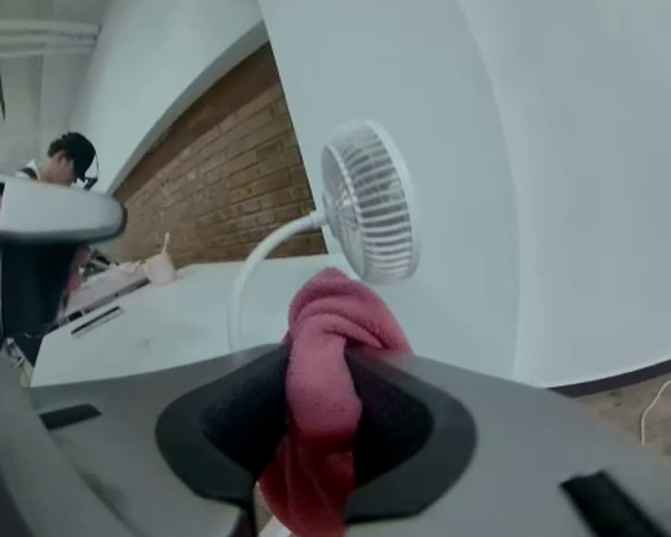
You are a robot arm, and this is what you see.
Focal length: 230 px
Input: Distance of the point at column 346, row 40 relative to the point at column 233, row 62 (mm)? No need to be exact.
Output: about 496 mm
Input: Give the depth of the point at column 111, row 165 relative to the camera. Answer in mm. No need to be exact.
Output: about 1139 mm
Input: What depth does the camera see the point at column 278, row 16 at (mm)? No need to be exact.
Output: about 337 mm
Input: Report the depth value at the point at column 451, row 168. Answer in mm. No need to be exact.
Output: about 364 mm
Input: i need the depth for the point at column 233, row 62
Answer in mm. No need to be exact.
Output: about 549 mm
Input: Which is nearer to us in this shot, the point at column 139, row 324 or the point at column 346, row 40?
Output: the point at column 346, row 40
Input: depth from camera for the point at column 296, row 33
Answer in mm. No need to be exact.
Output: about 347 mm
